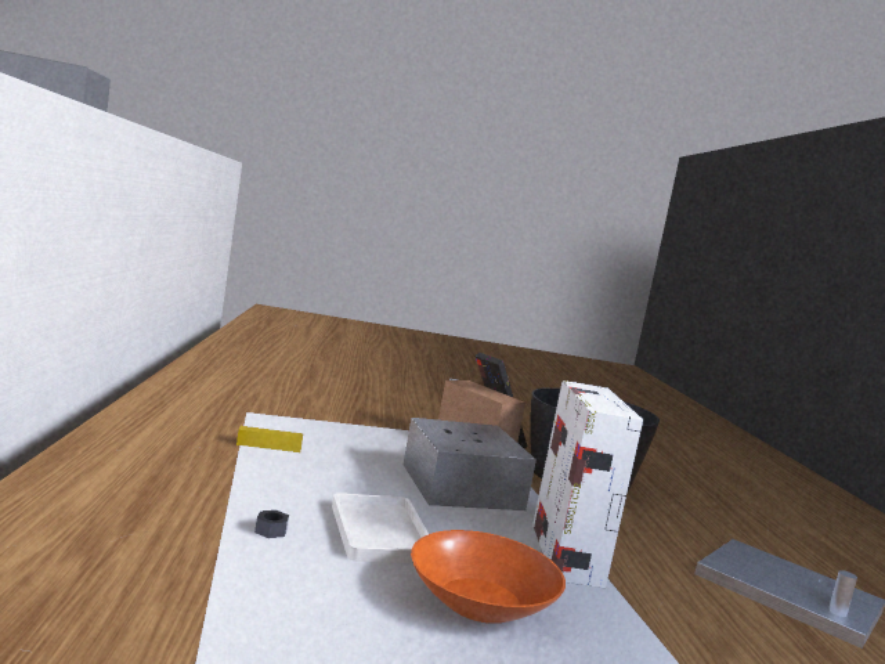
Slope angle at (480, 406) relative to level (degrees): 90°
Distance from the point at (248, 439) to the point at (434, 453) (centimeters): 22 cm
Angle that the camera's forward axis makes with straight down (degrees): 82°
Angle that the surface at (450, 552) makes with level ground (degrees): 45°
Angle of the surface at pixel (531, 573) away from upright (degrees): 45°
